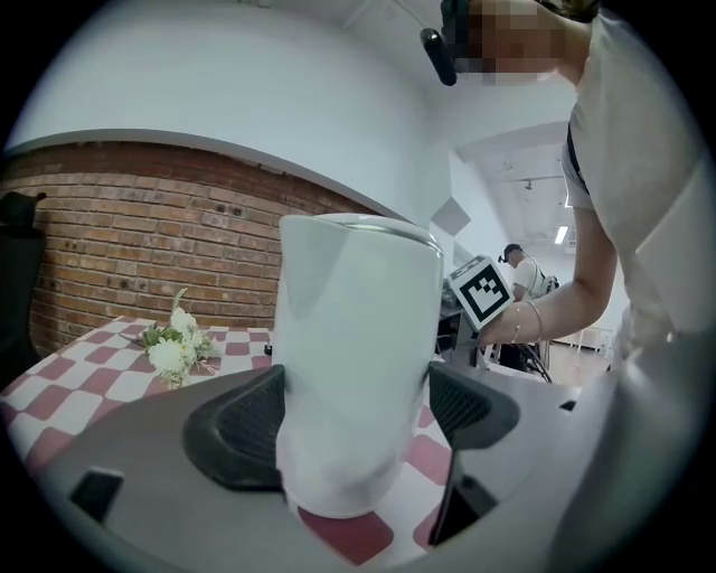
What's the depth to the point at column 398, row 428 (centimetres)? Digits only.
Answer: 7.2
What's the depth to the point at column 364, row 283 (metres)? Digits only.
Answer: 0.067
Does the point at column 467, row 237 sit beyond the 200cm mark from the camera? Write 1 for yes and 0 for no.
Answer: 0
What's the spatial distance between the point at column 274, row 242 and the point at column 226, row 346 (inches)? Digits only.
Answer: 18.8
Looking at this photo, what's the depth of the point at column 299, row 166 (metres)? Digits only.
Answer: 0.595
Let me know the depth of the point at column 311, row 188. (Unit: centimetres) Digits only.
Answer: 75.9
